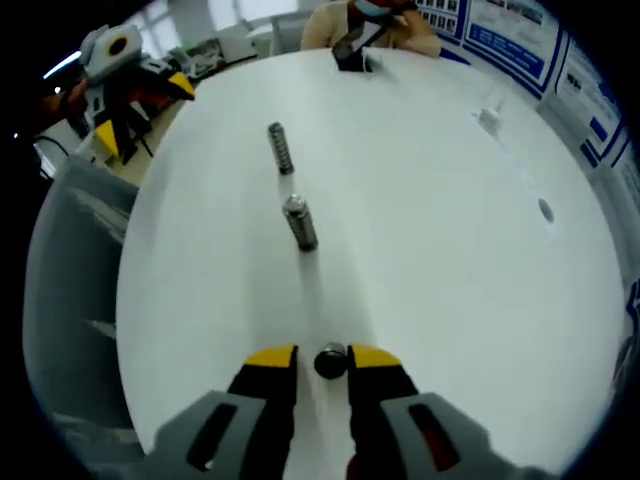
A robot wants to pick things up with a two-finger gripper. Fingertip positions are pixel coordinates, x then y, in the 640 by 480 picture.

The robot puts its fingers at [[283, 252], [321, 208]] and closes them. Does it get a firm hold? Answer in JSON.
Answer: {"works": true}

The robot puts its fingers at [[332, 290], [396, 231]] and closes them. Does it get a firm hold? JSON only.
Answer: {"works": false, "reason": "misses"}

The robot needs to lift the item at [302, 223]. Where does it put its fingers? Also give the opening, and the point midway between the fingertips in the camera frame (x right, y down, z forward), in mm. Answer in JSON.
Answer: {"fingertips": [[275, 237], [327, 221]], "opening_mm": 38, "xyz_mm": [-15, -13, 145]}

